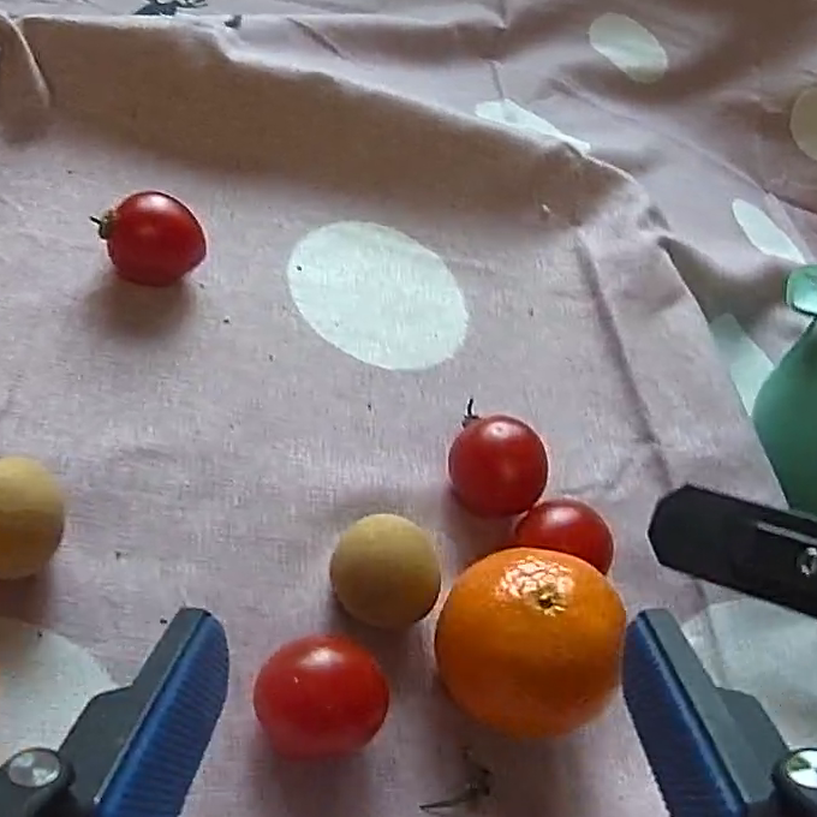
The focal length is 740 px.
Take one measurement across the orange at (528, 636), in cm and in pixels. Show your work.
Physical size ≈ 4.4 cm
Endpoints: (518, 741), (538, 549)
Size in pixels = √((538 − 518)² + (741 − 549)²) = 193 px
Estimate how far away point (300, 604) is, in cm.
17.5
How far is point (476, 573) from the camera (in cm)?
16.5
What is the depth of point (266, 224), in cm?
24.8
